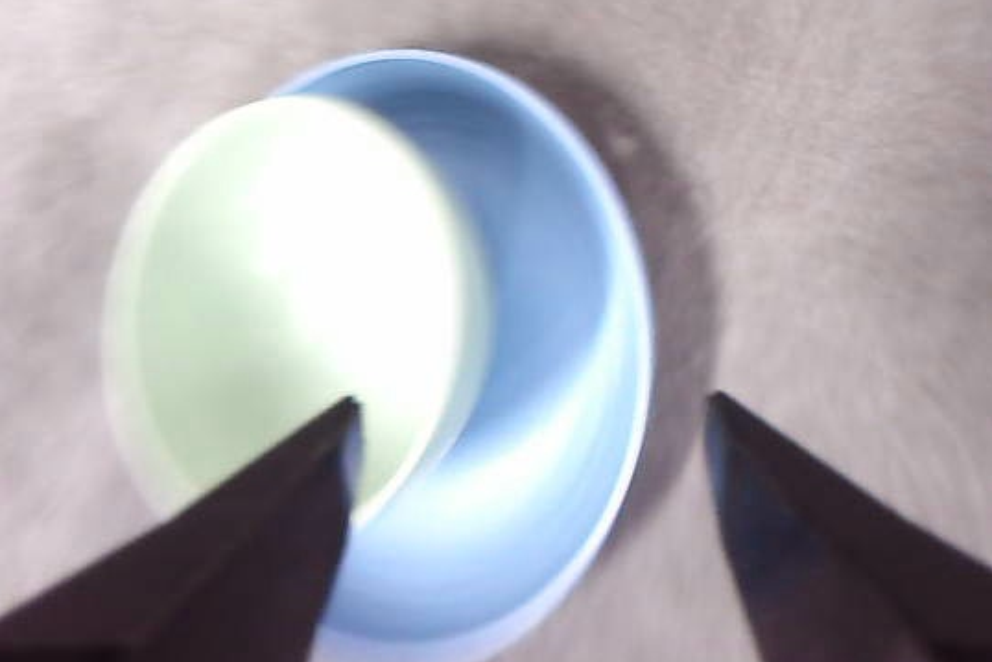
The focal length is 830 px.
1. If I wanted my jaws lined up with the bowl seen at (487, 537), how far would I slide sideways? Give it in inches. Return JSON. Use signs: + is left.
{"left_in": 0.5}
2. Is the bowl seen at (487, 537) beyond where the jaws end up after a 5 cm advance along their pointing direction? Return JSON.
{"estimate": true}
